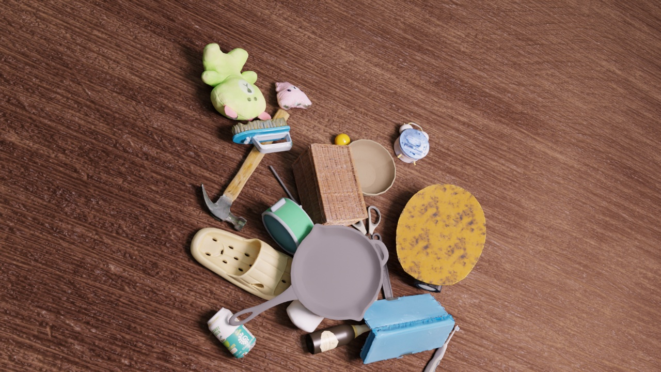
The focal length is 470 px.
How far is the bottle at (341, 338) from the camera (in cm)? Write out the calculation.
Opposite edges: (306, 346), (370, 328)
Real span across the line of sight: about 14.9 cm
Span in pixels = sqrt((370 - 306)^2 + (346 - 328)^2) = 66 px
Distance = focal length * real span / span in pixels = 470 * 14.9 / 66 = 106.1 cm
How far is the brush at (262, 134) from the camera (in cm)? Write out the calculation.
Opposite edges: (232, 140), (289, 133)
Real span across the line of sight: about 13.6 cm
Span in pixels = sqrt((289 - 232)^2 + (140 - 133)^2) = 57 px
Distance = focal length * real span / span in pixels = 470 * 13.6 / 57 = 112.1 cm
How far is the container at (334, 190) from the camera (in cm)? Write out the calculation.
Opposite edges: (315, 143), (339, 225)
Real span across the line of sight: about 20.1 cm
Span in pixels = sqrt((339 - 315)^2 + (225 - 143)^2) = 85 px
Distance = focal length * real span / span in pixels = 470 * 20.1 / 85 = 111.1 cm
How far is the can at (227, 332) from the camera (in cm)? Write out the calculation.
Opposite edges: (214, 314), (249, 351)
Real span across the line of sight: about 10.5 cm
Span in pixels = sqrt((249 - 214)^2 + (351 - 314)^2) = 51 px
Distance = focal length * real span / span in pixels = 470 * 10.5 / 51 = 96.8 cm
